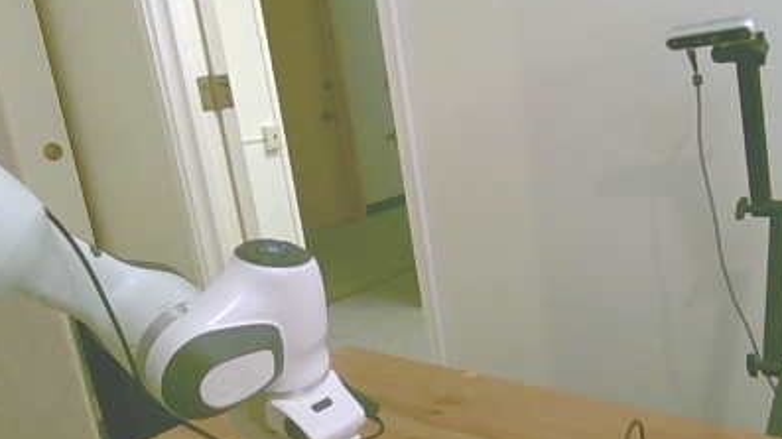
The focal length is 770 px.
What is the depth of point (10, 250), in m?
0.488
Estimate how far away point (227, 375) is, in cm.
64.2
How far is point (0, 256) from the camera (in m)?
0.484
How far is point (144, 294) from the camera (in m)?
0.684
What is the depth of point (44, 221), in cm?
52.4
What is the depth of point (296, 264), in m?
0.680
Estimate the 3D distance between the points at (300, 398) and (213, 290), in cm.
13.7
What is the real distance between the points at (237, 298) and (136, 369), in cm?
10.4
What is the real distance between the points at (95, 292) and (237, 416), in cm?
23.4
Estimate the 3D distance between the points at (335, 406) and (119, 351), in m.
0.199
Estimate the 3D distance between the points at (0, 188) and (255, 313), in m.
0.230
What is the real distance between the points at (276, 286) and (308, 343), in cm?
6.9
